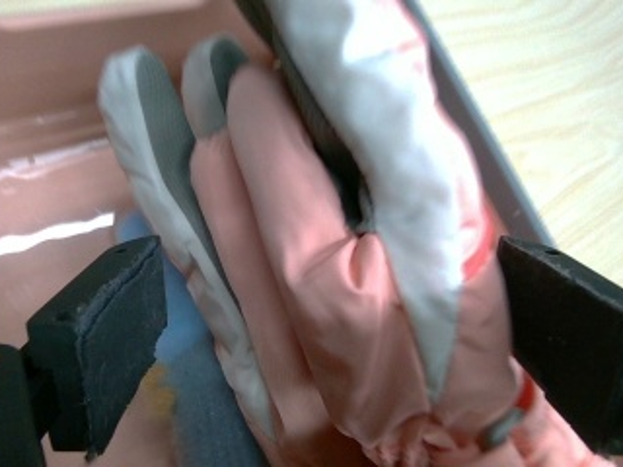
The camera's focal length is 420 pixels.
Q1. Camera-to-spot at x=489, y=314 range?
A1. 8.3 cm

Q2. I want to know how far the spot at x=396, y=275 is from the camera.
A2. 8.0 cm

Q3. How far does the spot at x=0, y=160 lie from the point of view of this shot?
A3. 16.6 cm

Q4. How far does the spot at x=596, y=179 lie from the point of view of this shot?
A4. 32.2 cm

